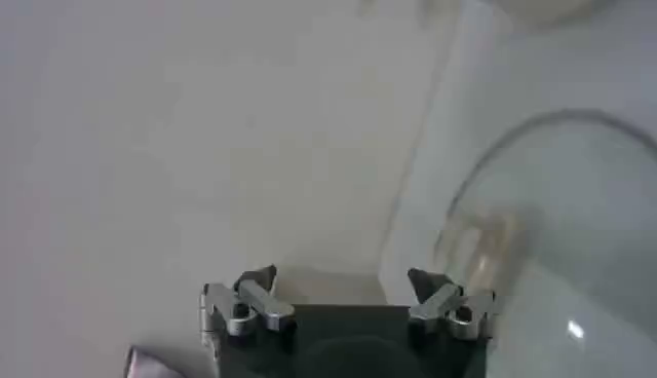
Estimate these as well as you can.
Camera distance of point (126, 120)? In cm, please. Digits only. Answer: 61.9
Camera distance of point (20, 211)? In cm, please. Digits only. Answer: 64.7
Camera distance of point (548, 194)? In cm, please. Digits only. Answer: 27.8
Camera distance of point (320, 274)? In cm, please. Digits only. Answer: 68.6
